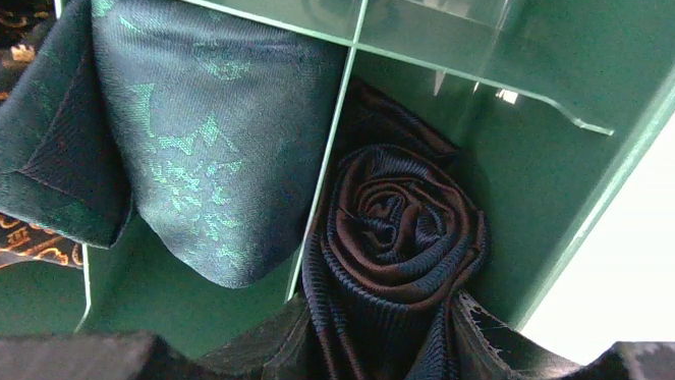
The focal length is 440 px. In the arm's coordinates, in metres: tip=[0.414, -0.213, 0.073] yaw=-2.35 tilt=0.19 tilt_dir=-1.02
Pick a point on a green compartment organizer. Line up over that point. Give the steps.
Green compartment organizer: pixel (540, 34)
Going straight down, the gripper lands at: (386, 288)
Gap right in the image ≈ 0.049 m
Gap up in the image ≈ 0.074 m
Image right, in the arm's axes = (cos(yaw), sin(yaw)) = (cos(-2.35), sin(-2.35)) = (-0.703, -0.711)
Image up, in the arm's axes = (-sin(yaw), cos(yaw)) = (0.711, -0.703)
Move = gap right × image right + gap up × image up = 0.049 × (-0.703, -0.711) + 0.074 × (0.711, -0.703) = (0.018, -0.087) m
Goal = tip + move = (0.414, -0.213) + (0.018, -0.087) = (0.432, -0.300) m
Length of the move = √(0.018² + (-0.087)²) = 0.089 m
Lined up before the move (within 0.02 m)? 0.089 ≥ 0.02, so no
